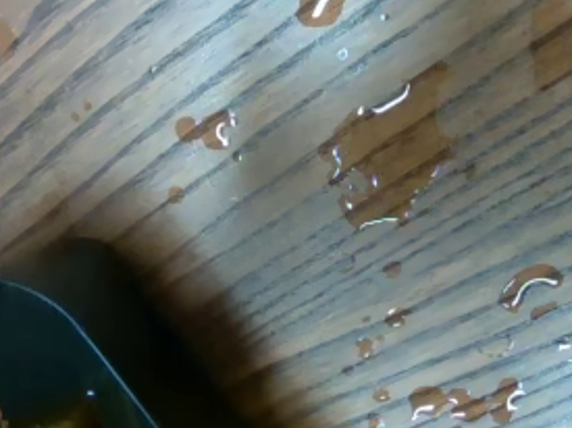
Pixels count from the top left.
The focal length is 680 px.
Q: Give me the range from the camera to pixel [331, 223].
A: That's 18.5 centimeters.
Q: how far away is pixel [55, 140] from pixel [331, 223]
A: About 8.0 centimeters apart.
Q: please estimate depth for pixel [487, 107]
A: Maybe 16.7 centimeters.
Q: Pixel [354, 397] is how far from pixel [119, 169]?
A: 9.5 centimeters or so.
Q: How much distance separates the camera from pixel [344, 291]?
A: Around 19.1 centimeters.
